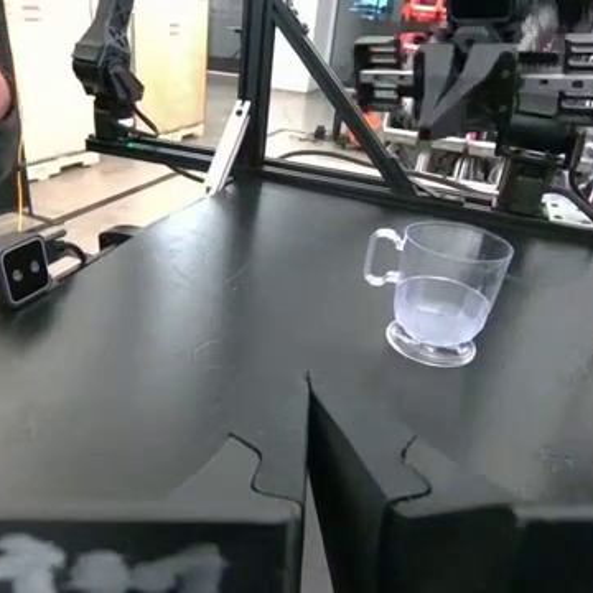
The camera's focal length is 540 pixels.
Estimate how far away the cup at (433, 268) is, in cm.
38.7
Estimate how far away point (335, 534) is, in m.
0.080
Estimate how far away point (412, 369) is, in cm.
37.3
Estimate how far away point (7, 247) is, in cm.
38.6
